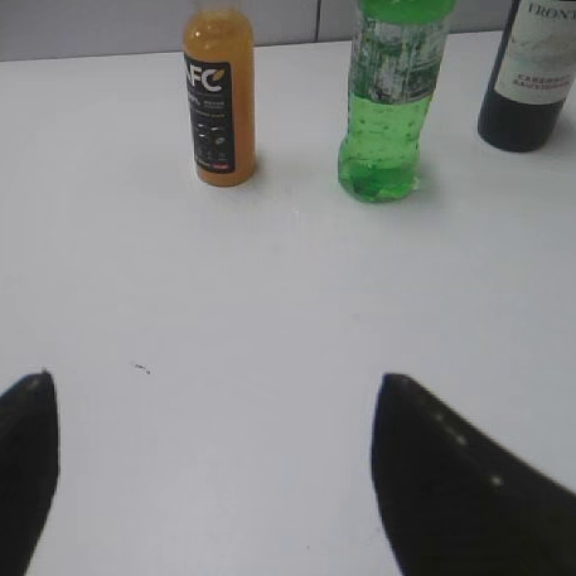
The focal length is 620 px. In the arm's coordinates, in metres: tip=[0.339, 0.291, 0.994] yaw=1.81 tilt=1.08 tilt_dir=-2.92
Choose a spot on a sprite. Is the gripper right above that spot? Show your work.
Sprite: at (403, 5)
Spot straight below the gripper: below the image
Error right in the image ≈ 0.119 m
Error up in the image ≈ 0.307 m
Image right, in the arm's axes = (cos(yaw), sin(yaw)) = (cos(1.81), sin(1.81)) = (-0.237, 0.972)
Image up, in the arm's axes = (-sin(yaw), cos(yaw)) = (-0.972, -0.237)
Move = error right × image right + error up × image up = 0.119 × (-0.237, 0.972) + 0.307 × (-0.972, -0.237) = (-0.327, 0.043) m
Target = tip + move = (0.339, 0.291) + (-0.327, 0.043) = (0.012, 0.334) m
Length of the move = √((-0.327)² + 0.043²) = 0.330 m
Lined up (within 0.02 m)? 0.330 ≥ 0.02, so no
